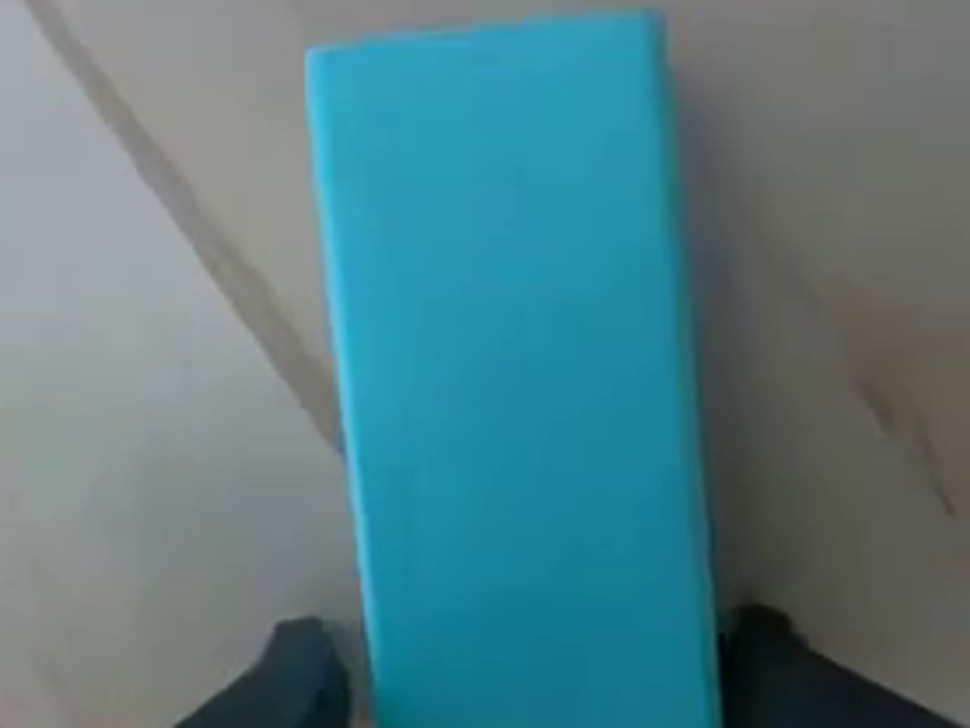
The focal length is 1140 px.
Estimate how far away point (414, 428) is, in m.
0.081
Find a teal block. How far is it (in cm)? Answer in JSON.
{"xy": [492, 127], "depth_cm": 7.8}
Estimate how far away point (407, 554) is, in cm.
8.2
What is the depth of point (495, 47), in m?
0.079
